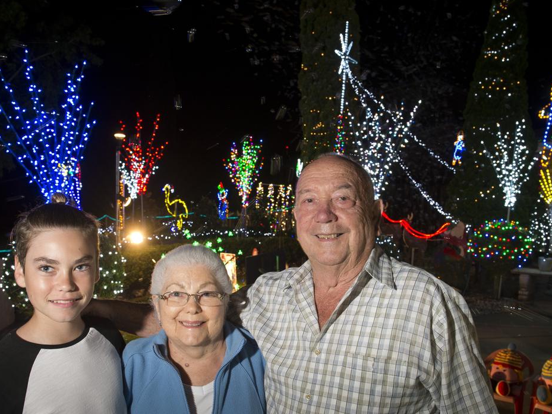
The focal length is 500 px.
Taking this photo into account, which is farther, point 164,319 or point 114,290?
point 114,290

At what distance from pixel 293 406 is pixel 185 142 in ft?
72.2

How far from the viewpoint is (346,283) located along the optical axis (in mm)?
2136

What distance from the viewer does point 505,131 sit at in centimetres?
1088

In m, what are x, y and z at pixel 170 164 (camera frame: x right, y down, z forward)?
(-4.69, -1.90, 22.39)

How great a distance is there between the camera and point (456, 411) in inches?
71.8

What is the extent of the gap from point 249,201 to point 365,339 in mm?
18247

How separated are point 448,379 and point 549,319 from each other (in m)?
6.90

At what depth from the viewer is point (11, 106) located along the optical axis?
14.1 meters

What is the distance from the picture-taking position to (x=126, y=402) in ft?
6.22

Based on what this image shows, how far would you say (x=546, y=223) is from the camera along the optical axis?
13941mm

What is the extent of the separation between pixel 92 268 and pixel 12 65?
45.4 feet

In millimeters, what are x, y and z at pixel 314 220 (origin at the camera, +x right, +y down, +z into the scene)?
(160, 58, 2097)

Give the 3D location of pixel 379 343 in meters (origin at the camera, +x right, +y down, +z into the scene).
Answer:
(0.39, 0.51, 1.88)

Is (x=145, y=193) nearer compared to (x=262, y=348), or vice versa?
(x=262, y=348)

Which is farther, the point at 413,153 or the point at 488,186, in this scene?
the point at 413,153

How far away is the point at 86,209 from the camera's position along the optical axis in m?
18.3

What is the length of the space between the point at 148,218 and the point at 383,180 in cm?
758

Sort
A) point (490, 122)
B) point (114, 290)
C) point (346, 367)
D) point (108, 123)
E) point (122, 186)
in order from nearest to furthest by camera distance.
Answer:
point (346, 367), point (114, 290), point (490, 122), point (122, 186), point (108, 123)

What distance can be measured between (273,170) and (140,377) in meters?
24.1

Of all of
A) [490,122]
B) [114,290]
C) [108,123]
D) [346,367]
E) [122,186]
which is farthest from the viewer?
[108,123]

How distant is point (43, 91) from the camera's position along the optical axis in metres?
14.3

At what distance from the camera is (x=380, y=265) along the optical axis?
2.05 meters
